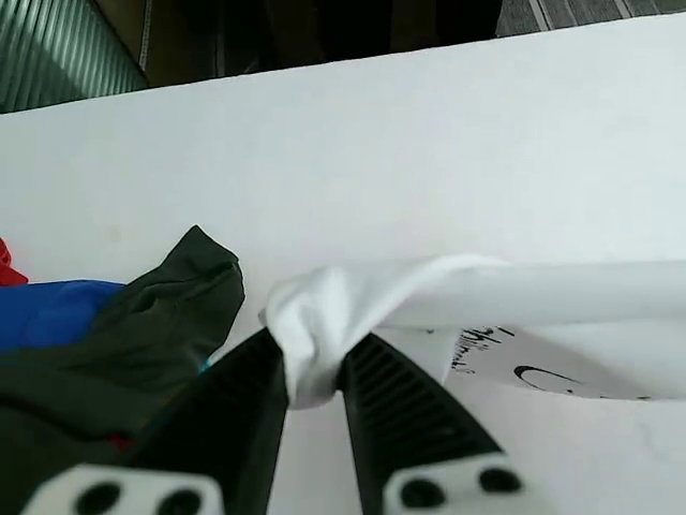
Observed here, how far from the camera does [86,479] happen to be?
0.072 m

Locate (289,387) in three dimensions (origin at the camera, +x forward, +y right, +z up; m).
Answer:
(0.119, -0.013, -0.032)

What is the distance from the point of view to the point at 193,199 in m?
0.443

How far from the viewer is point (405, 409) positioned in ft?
0.314

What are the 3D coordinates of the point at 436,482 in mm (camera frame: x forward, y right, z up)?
(73, 14, -34)

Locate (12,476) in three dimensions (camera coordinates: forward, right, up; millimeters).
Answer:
(243, -167, -111)

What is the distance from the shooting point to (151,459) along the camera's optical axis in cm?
8.0

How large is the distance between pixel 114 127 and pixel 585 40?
476 millimetres

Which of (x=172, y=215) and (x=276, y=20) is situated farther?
(x=276, y=20)

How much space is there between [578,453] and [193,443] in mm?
326

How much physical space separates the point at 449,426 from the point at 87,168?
481 mm

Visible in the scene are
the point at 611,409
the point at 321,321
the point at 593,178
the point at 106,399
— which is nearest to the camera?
the point at 321,321

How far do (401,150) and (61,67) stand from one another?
0.828 m

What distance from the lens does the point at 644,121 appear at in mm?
436

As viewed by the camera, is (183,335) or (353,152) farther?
(353,152)

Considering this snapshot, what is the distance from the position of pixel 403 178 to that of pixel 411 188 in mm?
12

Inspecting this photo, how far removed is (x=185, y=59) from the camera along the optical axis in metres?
1.485

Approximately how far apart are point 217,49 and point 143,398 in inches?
62.21

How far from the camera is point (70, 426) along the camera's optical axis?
0.869 feet

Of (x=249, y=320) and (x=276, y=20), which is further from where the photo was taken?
(x=276, y=20)

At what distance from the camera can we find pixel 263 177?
44.6 centimetres

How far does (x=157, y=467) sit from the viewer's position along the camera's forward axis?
0.079 metres

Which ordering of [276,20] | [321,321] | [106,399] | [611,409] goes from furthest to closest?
[276,20] → [611,409] → [106,399] → [321,321]
